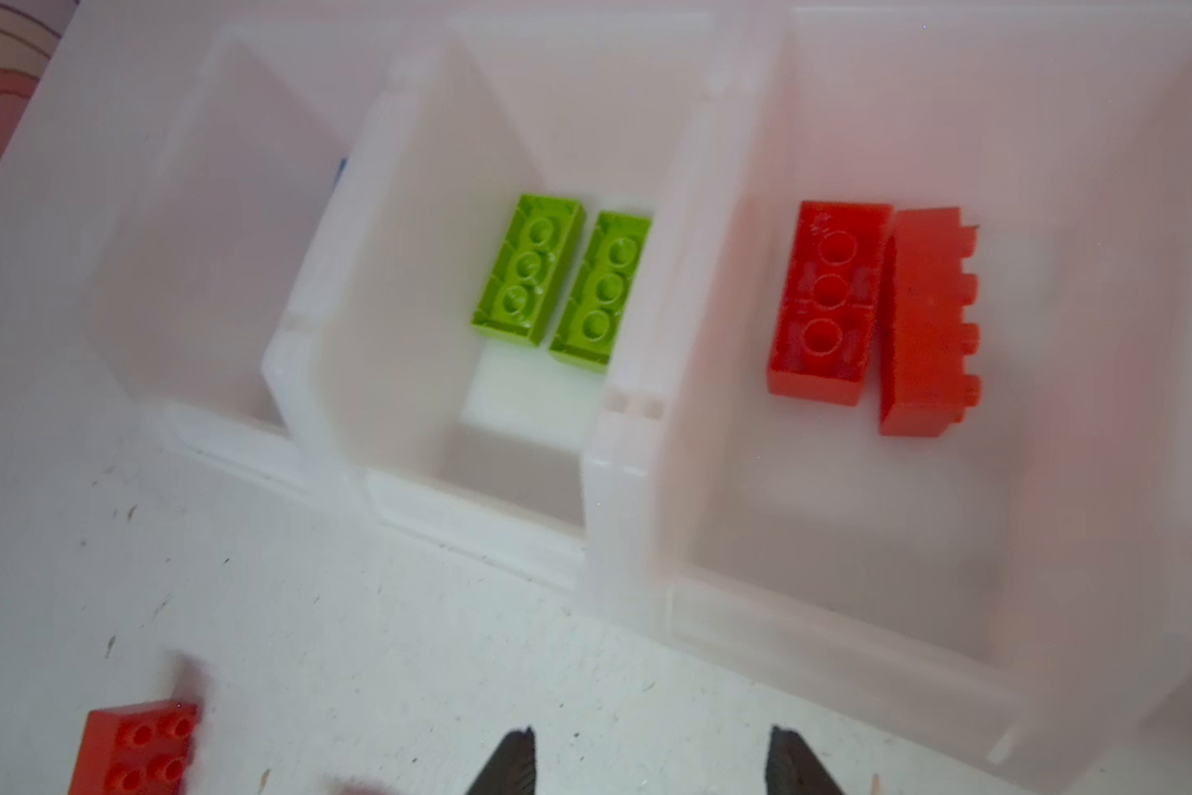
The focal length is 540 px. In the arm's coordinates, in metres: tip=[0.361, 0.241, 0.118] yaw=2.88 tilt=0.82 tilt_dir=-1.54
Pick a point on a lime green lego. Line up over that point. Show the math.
Lime green lego: pixel (515, 309)
Going straight down, the gripper lands at: (724, 697)
Offset right in the picture ≈ -0.082 m
Offset up in the picture ≈ 0.148 m
Picture right, in the arm's axes = (cos(yaw), sin(yaw)) = (cos(2.88), sin(2.88)) = (-0.966, 0.259)
Picture up, in the arm's axes = (-sin(yaw), cos(yaw)) = (-0.259, -0.966)
Move = offset right × picture right + offset up × picture up = -0.082 × (-0.966, 0.259) + 0.148 × (-0.259, -0.966) = (0.041, -0.164) m
New position = tip + move = (0.361, 0.241) + (0.041, -0.164) = (0.402, 0.077) m
Distance to move = √(0.041² + (-0.164)²) = 0.169 m
Lined up before the move (within 0.02 m)? 0.169 ≥ 0.02, so no
